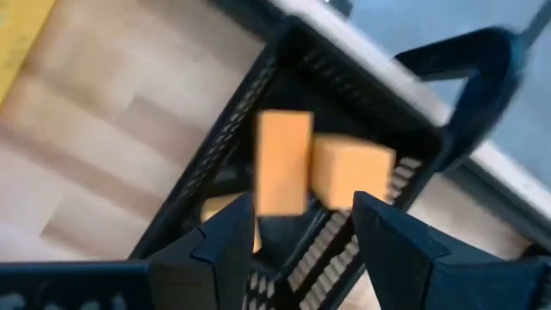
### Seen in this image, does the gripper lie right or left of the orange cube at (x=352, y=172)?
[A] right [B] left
B

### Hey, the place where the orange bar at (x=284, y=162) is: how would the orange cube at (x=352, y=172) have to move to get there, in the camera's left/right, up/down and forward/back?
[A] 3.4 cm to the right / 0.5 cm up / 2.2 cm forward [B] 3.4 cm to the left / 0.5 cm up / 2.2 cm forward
B

